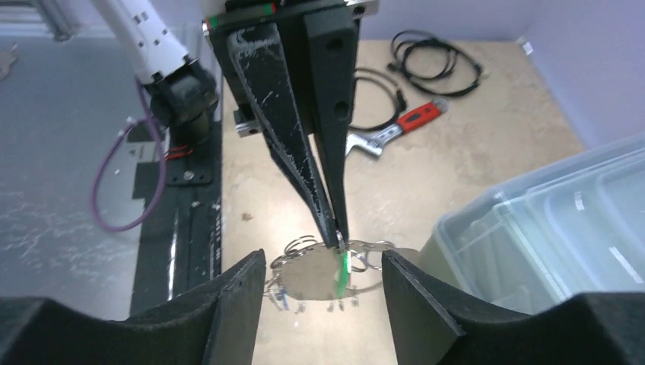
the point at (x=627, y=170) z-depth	36cm.
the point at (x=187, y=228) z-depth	48cm.
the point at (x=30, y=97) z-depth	56cm.
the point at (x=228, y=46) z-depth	14cm.
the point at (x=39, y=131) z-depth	53cm.
